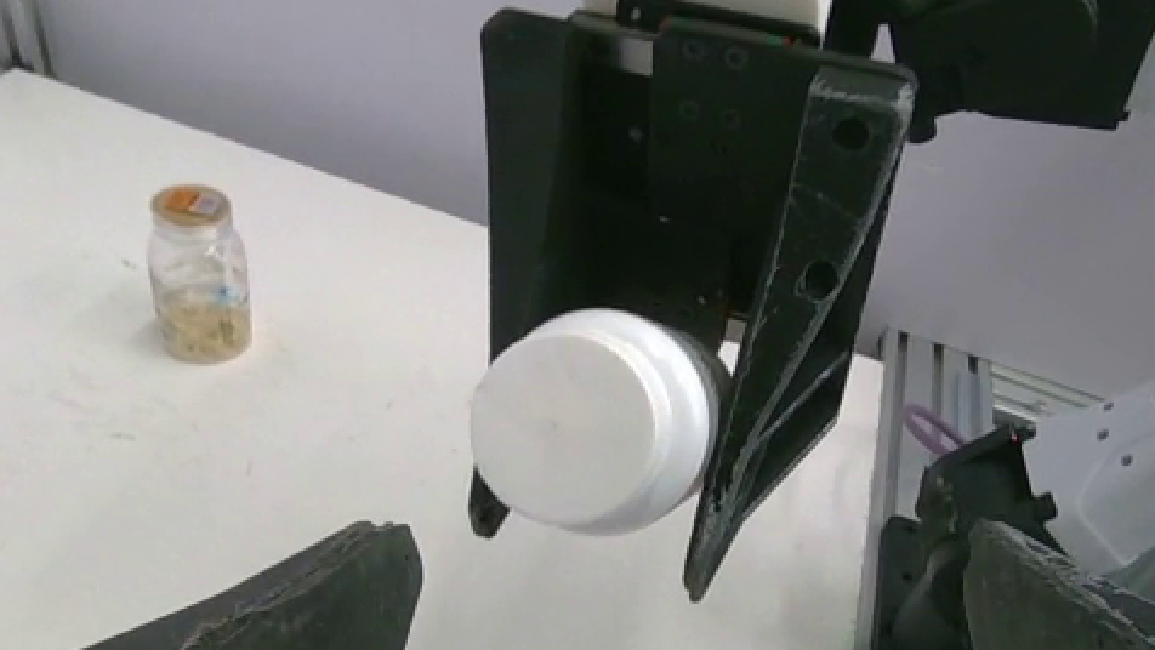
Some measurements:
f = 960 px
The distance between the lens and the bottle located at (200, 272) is 20 inches.
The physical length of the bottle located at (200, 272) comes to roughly 4 inches.
